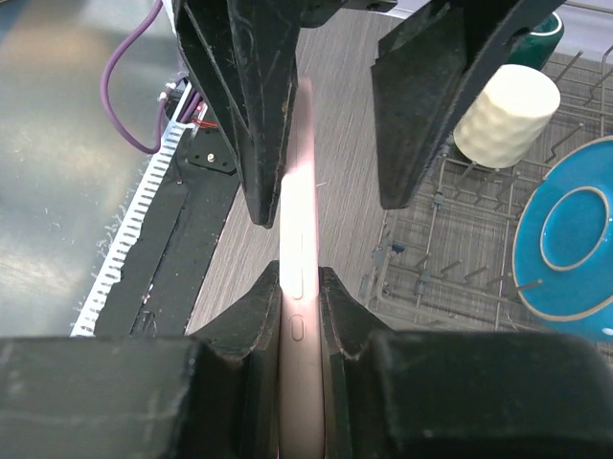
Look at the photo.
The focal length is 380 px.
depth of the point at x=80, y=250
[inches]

18.5 in

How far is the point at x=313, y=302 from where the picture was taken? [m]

0.108 m

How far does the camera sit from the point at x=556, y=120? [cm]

52.9 cm

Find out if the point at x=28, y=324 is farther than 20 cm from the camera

Yes

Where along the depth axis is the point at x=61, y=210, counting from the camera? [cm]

48.6 cm

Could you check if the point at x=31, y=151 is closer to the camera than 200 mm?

No

